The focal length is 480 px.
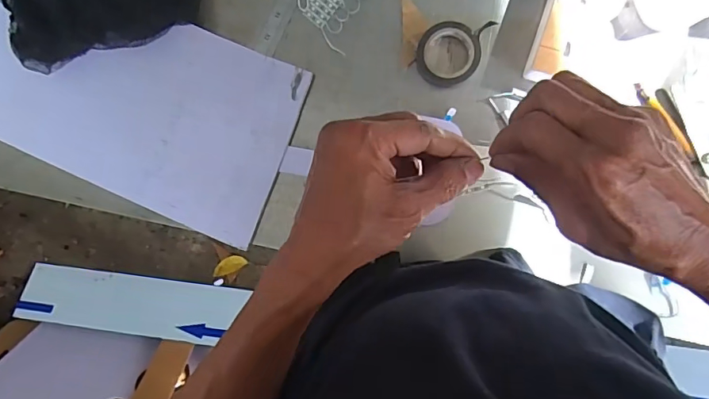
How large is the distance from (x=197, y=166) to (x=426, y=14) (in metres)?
0.287

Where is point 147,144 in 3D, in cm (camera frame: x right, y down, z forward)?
(-22.3, -6.0, 51.2)

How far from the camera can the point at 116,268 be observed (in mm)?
1385

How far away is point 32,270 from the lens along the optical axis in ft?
4.553

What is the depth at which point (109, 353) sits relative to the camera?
1.298 metres

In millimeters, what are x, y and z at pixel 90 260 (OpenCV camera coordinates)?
(-758, 173, 1379)

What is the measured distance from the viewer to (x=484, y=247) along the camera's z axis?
1.588ft

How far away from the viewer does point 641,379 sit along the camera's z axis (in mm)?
290

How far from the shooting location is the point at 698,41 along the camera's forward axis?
0.448 metres

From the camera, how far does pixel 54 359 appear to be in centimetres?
125.3

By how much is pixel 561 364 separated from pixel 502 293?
0.252 feet

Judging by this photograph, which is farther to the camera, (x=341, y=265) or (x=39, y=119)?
(x=39, y=119)

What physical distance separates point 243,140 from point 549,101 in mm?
328

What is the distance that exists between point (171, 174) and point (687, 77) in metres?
0.526

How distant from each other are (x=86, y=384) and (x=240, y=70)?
1.109 metres

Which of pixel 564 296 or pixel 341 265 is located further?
pixel 564 296

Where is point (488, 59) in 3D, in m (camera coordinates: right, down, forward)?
(0.134, -0.140, 0.472)

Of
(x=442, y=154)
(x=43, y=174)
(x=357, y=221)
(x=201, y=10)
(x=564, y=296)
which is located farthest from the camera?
(x=43, y=174)

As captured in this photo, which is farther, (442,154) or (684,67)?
(684,67)

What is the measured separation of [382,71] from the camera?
19.11 inches

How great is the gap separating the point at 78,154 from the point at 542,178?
1.599 ft

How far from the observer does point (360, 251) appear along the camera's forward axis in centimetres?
27.4

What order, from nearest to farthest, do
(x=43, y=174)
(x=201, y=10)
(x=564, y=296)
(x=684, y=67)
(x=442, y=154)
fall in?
(x=442, y=154) → (x=564, y=296) → (x=684, y=67) → (x=201, y=10) → (x=43, y=174)
